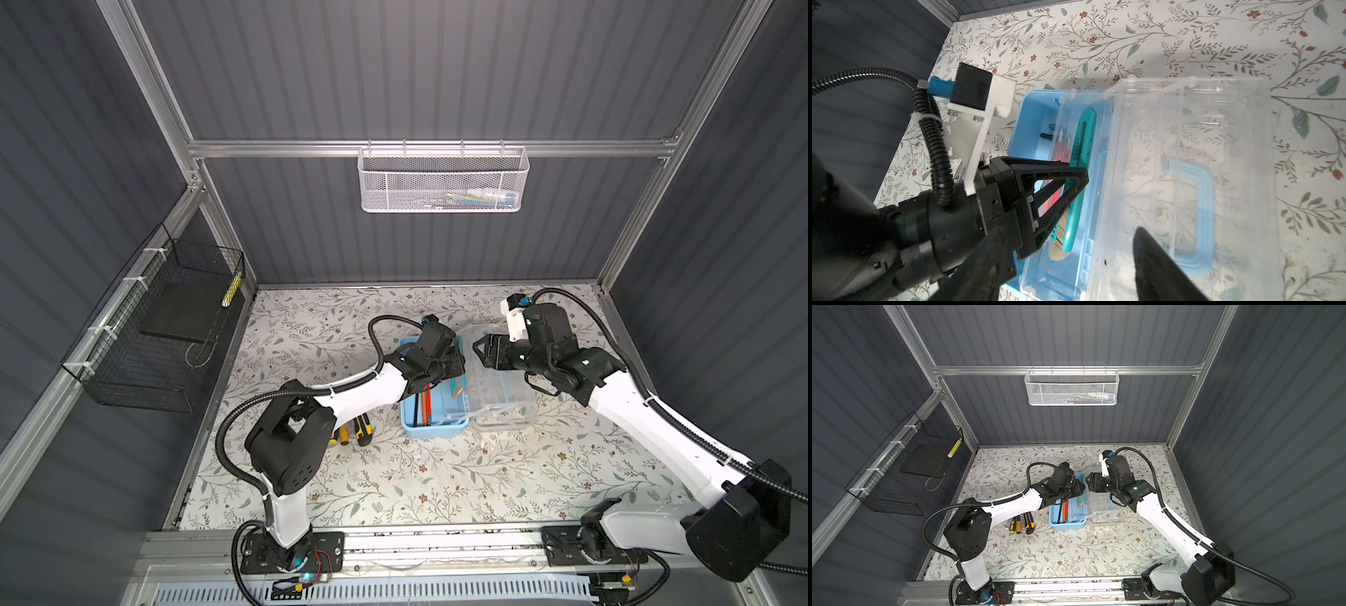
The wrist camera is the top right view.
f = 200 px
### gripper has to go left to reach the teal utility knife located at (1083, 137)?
No.

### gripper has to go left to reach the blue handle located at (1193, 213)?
No.

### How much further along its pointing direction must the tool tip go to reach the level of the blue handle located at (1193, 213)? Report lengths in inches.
4.7 inches.

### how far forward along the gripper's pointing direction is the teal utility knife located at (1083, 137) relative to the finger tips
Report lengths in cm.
13.9 centimetres.

